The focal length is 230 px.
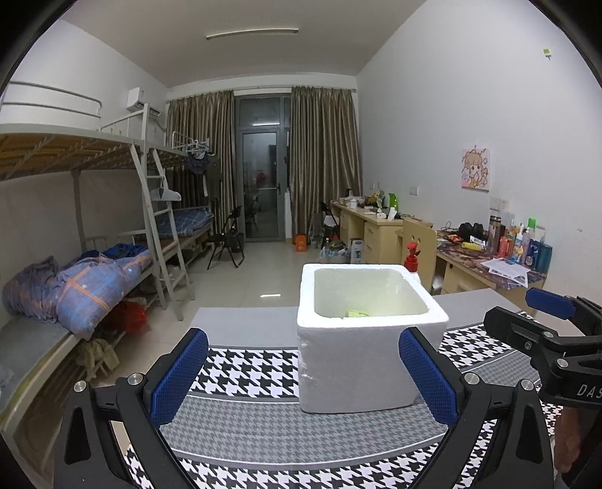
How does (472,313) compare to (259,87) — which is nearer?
(472,313)

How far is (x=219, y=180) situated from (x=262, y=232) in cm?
115.8

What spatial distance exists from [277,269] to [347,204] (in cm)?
117.8

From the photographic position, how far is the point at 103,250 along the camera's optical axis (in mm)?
1659

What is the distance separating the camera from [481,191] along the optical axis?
117.3cm

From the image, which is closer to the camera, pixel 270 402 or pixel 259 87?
pixel 270 402

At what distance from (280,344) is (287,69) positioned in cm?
409.5

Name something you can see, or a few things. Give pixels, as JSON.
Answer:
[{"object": "yellow-green packet", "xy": [356, 313]}]

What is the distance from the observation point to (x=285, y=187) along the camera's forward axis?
3.696 m

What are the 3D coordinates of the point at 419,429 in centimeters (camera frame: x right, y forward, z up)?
(15.7, 22.1, -22.4)

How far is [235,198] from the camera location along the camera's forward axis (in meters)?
3.588

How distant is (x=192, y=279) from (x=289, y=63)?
11.399 ft

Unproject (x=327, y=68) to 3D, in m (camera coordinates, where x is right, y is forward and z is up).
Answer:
(0.400, 2.777, 3.162)

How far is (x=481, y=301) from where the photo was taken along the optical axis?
0.524 meters

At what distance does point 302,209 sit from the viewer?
362.0 centimetres

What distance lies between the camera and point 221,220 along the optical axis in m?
3.556

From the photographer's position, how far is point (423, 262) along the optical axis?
3.737 ft

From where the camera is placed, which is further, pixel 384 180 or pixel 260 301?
pixel 384 180
